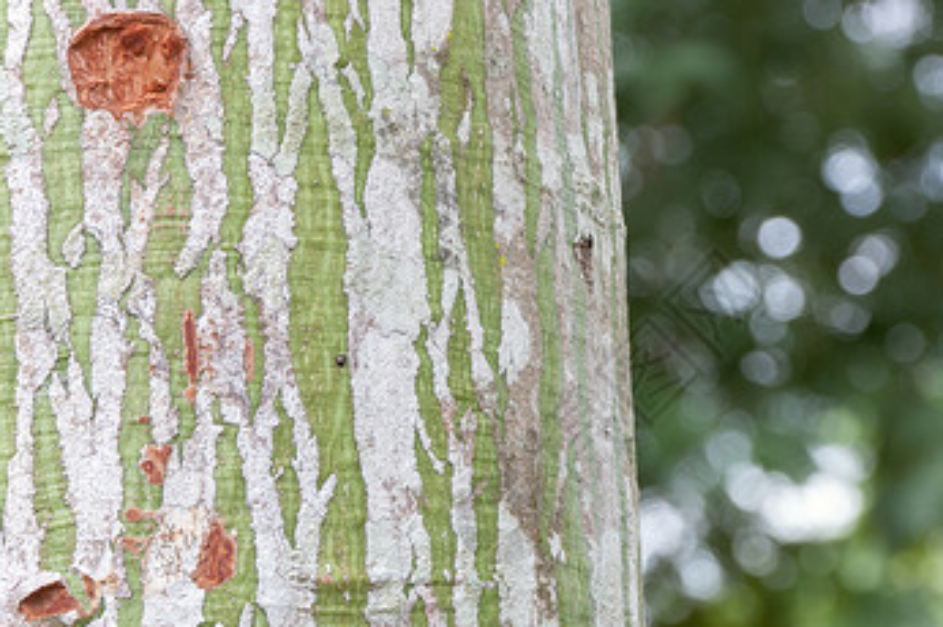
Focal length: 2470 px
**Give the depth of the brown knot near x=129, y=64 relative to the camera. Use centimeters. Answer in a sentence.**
In this image, the depth of the brown knot near x=129, y=64 is roughly 84.3 cm.

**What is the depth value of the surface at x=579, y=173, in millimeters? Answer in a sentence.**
The camera is separated from the surface at x=579, y=173 by 914 mm.

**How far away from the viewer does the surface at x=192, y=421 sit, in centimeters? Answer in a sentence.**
The surface at x=192, y=421 lies at roughly 82.1 cm from the camera.

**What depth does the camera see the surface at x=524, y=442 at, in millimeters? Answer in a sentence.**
Relative to the camera, the surface at x=524, y=442 sits at a depth of 863 mm.

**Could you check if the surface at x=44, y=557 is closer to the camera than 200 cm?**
yep

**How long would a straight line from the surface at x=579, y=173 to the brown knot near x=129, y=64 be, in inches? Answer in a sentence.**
In the real scene, the surface at x=579, y=173 and the brown knot near x=129, y=64 are separated by 6.7 in, point to point.

